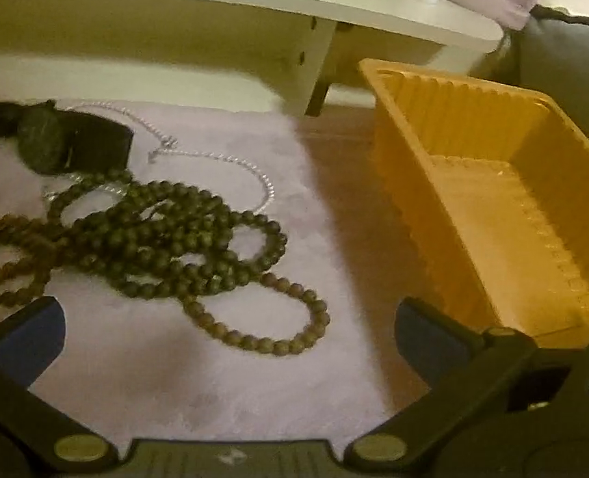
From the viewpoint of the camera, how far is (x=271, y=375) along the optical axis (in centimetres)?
23.8

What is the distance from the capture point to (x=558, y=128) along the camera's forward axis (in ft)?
1.237

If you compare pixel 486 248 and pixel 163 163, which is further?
pixel 486 248

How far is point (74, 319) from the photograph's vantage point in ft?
0.737

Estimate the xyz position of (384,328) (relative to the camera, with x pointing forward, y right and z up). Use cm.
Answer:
(27.3, 4.9, -4.9)

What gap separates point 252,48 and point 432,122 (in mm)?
173

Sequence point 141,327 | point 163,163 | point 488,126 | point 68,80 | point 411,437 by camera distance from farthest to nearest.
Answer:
point 488,126 > point 68,80 > point 163,163 > point 141,327 > point 411,437

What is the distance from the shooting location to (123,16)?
0.385m

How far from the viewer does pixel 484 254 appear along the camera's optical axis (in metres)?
0.339

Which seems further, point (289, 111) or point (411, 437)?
point (289, 111)

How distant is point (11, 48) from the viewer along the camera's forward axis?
0.348 metres

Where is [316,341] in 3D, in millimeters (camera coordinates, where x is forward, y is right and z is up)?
(257, 12, -52)

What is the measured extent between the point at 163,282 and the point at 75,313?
0.151ft

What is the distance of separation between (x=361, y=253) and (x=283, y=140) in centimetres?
10.4

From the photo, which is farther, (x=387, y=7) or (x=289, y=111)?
(x=289, y=111)

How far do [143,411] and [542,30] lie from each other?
46.8cm

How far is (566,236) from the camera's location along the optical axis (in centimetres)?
36.8

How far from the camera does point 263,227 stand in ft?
0.955

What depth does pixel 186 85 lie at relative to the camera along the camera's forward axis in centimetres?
37.8

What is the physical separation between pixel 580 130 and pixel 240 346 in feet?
1.017

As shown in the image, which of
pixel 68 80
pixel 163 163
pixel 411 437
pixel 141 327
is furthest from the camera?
pixel 68 80

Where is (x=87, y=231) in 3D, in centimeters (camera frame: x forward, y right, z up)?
(24.5, -10.4, 0.2)

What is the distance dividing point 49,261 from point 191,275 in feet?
0.234
